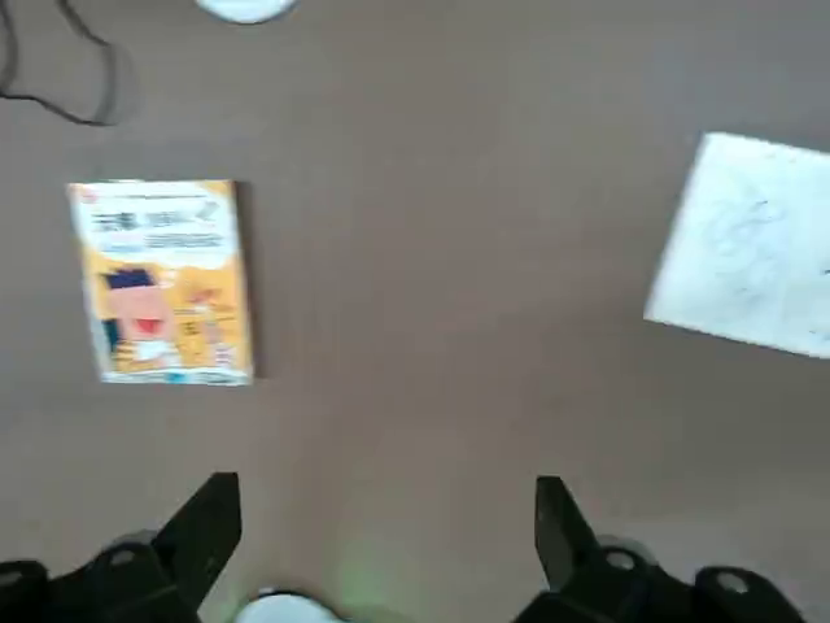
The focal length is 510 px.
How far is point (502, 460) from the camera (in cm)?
63.5
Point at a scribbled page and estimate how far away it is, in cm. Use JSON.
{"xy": [745, 271], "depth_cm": 55.3}
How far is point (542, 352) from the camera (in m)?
0.597
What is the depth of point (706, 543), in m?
0.646
